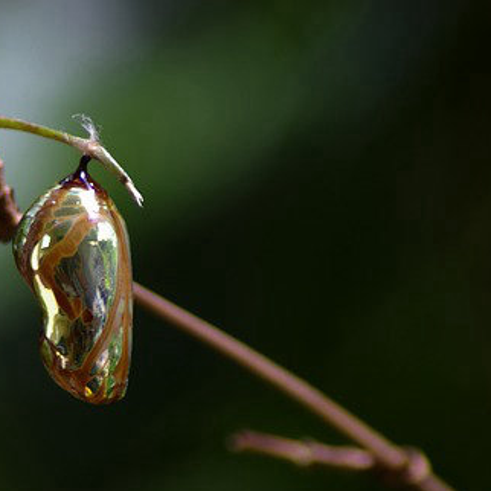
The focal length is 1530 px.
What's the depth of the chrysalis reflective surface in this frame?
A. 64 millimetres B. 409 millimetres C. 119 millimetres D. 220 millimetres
C
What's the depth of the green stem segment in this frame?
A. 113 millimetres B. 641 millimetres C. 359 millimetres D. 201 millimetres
A
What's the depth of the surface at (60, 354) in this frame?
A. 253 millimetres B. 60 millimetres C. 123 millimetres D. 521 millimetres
C
